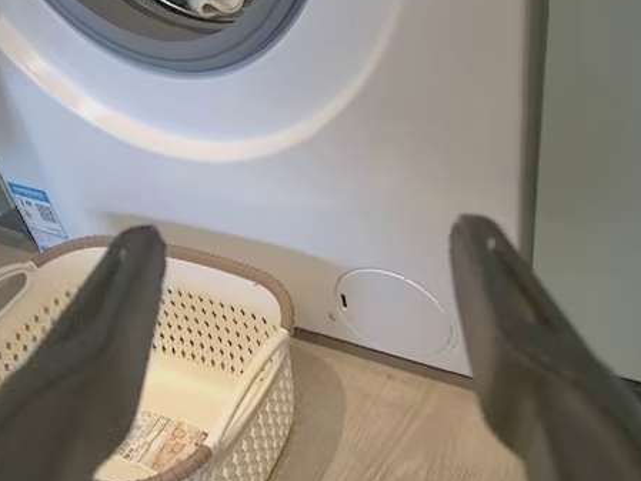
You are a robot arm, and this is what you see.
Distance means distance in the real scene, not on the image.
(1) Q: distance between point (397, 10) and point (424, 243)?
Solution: 19.6 centimetres
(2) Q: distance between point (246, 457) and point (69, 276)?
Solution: 27.5 centimetres
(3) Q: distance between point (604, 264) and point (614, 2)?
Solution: 19.6 centimetres
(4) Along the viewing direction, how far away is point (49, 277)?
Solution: 68.3 centimetres
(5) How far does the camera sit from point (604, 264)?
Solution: 49.5 centimetres
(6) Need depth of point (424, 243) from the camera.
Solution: 55.9 centimetres
